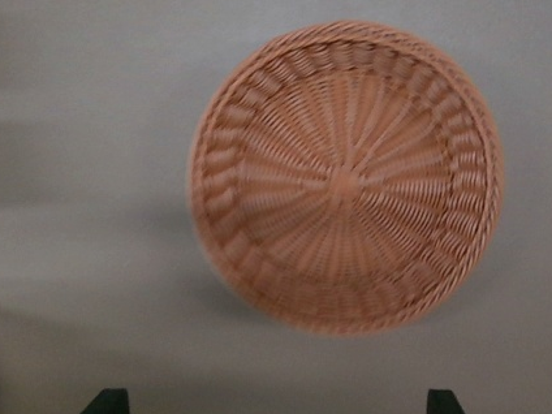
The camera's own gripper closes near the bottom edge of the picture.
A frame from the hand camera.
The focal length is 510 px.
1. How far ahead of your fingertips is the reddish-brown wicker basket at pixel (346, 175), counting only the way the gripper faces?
Close to 35.9 cm.
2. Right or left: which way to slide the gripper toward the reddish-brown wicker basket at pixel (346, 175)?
Right, as far as I can tell.
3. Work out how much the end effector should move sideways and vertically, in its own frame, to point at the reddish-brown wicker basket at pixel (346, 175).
It's 4.1 cm right and 5.5 cm up.
